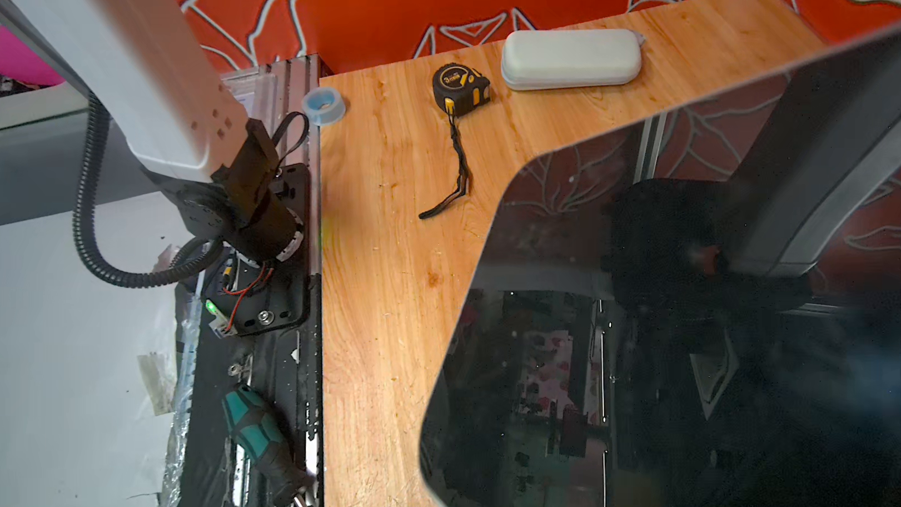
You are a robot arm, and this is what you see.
Measured end to end, the white pouch located at column 572, row 59 is approximately 181 millimeters.
The z-distance from the camera to the white pouch located at column 572, row 59 is 480 millimeters.
The depth of the tape measure located at column 460, row 87 is 476 millimeters.
